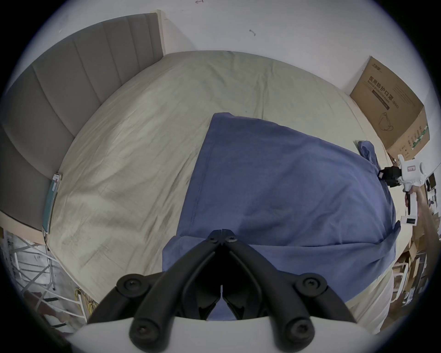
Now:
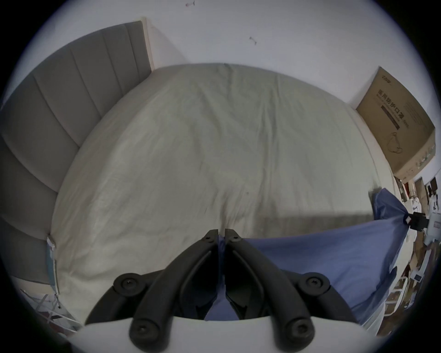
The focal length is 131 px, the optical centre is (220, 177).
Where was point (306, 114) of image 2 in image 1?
[295, 83]
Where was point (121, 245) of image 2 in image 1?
[139, 147]
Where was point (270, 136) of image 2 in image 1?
[264, 89]
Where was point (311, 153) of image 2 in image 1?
[298, 103]
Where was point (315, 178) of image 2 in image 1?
[301, 116]
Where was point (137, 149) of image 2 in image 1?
[161, 93]
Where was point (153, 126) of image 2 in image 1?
[174, 81]
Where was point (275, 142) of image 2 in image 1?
[268, 92]
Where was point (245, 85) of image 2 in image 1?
[246, 63]
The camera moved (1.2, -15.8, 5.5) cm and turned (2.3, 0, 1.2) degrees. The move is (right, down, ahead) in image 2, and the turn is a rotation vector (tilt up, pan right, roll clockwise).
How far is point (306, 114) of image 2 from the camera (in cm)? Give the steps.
Same point in image 1: (295, 83)
Lens distortion: too large to triangulate
Estimated depth ≈ 34.2 cm
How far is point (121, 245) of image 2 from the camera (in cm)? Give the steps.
Same point in image 1: (139, 147)
Lens distortion: too large to triangulate
Estimated depth ≈ 15.7 cm
